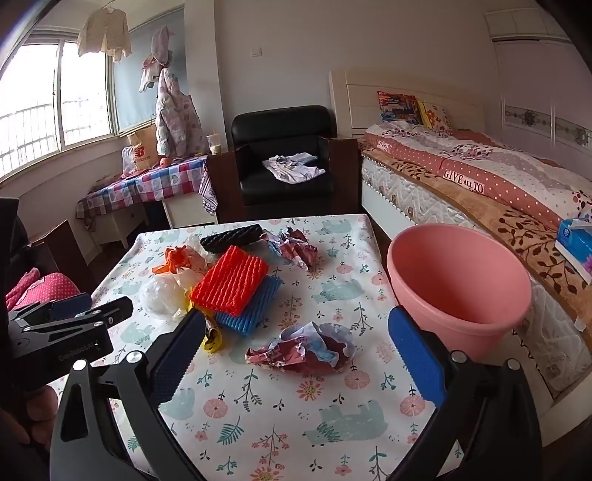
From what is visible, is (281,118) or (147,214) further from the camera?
(147,214)

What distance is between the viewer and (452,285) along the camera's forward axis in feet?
1.139

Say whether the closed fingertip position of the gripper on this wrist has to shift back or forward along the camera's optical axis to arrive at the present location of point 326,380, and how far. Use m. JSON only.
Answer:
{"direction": "forward", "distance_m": 0.050}

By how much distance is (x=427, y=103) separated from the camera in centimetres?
151.7

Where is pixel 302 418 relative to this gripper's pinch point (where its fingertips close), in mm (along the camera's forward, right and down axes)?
(19, 3, 107)

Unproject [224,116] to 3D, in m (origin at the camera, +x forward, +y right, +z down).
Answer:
(1.687, -0.628, -1.107)

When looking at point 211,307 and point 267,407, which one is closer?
point 267,407

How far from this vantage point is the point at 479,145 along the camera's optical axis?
2.072 ft

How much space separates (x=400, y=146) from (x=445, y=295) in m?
0.831

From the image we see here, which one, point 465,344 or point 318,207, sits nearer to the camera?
point 465,344

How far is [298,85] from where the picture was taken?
5.255 ft

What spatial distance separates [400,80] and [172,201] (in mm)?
2109

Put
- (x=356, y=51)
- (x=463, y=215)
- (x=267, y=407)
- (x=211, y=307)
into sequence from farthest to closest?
1. (x=356, y=51)
2. (x=463, y=215)
3. (x=211, y=307)
4. (x=267, y=407)

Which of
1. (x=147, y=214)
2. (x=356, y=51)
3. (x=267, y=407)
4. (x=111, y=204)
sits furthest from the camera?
(x=147, y=214)

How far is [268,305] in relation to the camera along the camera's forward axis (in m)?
0.254

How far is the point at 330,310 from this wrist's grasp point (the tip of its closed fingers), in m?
0.138

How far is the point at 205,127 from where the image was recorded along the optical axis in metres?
1.643

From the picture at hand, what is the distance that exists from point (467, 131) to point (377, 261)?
6.932ft

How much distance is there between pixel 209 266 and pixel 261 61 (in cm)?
199.1

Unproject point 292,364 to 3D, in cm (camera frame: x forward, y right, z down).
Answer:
(17.4, -0.4, 10.1)

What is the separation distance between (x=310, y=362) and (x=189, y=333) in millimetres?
123

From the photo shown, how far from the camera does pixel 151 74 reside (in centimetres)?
116.5

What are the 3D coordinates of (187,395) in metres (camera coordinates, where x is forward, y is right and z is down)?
(0.164, -0.105, 0.145)

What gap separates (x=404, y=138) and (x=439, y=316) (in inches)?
44.56

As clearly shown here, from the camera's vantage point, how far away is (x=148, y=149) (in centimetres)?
139.6

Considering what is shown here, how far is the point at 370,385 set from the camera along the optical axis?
16.6 cm

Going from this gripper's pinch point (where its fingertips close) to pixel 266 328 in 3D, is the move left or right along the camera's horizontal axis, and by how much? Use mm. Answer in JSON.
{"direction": "left", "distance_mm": 36}
